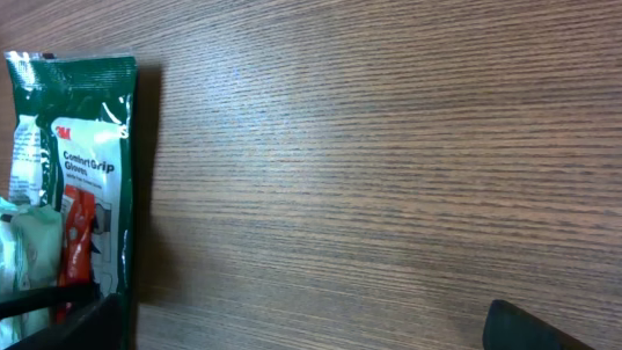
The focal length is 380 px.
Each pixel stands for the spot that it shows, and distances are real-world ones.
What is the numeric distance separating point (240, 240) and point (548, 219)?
143 millimetres

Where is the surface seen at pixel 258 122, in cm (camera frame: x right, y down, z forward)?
(-2.7, -2.7, 19.4)

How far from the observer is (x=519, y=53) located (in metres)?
0.14

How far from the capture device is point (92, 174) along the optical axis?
0.23 m

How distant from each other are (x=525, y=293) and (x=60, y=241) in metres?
0.26

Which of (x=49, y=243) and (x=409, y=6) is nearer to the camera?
(x=409, y=6)

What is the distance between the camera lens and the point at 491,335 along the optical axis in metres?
0.09

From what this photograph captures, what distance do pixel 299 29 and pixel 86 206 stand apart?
168mm

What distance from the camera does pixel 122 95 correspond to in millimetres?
216

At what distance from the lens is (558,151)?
0.14m

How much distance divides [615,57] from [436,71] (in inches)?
2.35

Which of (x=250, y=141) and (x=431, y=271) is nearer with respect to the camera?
(x=431, y=271)

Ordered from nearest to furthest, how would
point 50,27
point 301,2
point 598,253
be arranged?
1. point 598,253
2. point 301,2
3. point 50,27

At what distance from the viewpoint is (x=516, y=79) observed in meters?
0.15

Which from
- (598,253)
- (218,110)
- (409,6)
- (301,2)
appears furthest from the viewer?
(218,110)

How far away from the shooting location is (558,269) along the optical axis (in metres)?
0.14

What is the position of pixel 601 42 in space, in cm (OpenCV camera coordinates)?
(10.3, -4.7, 13.4)

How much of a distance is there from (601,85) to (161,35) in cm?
21.4

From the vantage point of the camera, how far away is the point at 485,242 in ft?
0.50

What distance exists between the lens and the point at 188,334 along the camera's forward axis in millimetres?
222

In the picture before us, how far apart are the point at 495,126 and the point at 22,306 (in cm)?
24.4

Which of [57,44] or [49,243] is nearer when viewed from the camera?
[49,243]

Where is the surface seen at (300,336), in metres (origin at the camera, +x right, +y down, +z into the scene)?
(-0.005, 0.083, 0.190)
